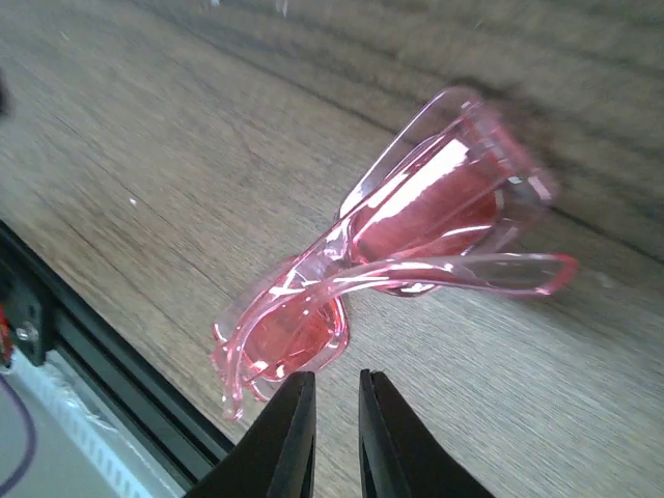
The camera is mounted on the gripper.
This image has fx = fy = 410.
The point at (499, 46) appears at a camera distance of 108 mm.
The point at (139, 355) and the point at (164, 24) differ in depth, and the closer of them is the point at (164, 24).
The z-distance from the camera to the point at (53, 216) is 262 mm.
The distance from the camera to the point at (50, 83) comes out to 229 mm.
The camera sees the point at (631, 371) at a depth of 109 mm.
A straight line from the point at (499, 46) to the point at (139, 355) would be 243 mm long.
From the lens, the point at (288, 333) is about 166 mm away.
